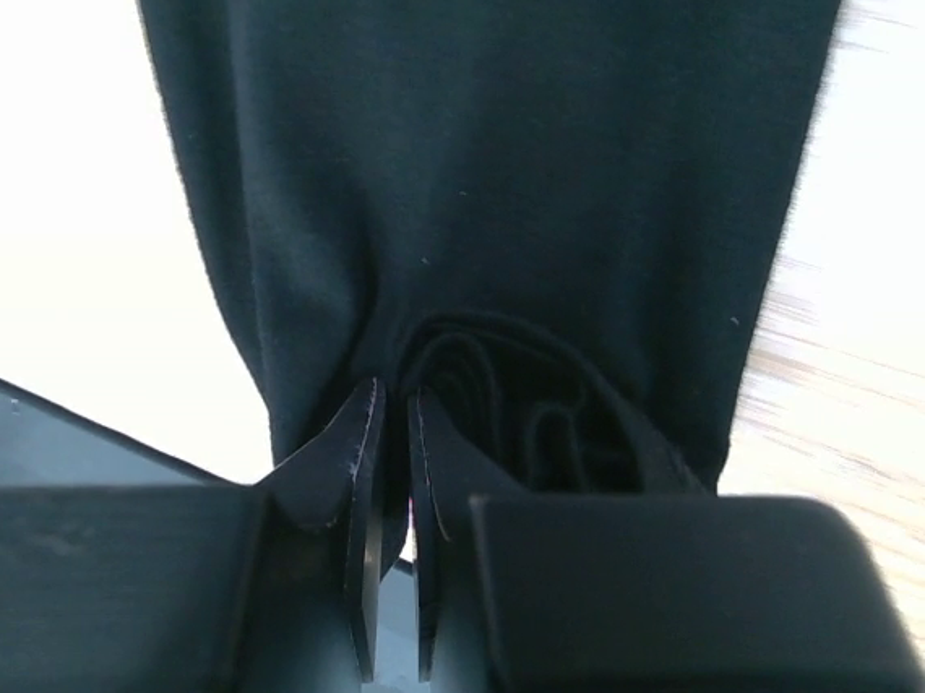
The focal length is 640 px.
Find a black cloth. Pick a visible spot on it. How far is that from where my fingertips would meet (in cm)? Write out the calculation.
Where the fingertips would meet: at (396, 397), depth ≈ 14.9 cm
Black cloth: at (490, 163), depth ≈ 12.6 cm
Forward = object depth - fingertip depth = 12.6 - 14.9 = -2.3 cm
Right of the fingertips ≈ 1.9 cm
Down from the fingertips ≈ -4.9 cm
Total distance = √(forward² + right² + down²) = √((-2.3)² + 1.9² + (-4.9)²) = 5.7 cm
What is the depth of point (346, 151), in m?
0.135
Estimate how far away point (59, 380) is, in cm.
24.2
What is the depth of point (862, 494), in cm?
14.4
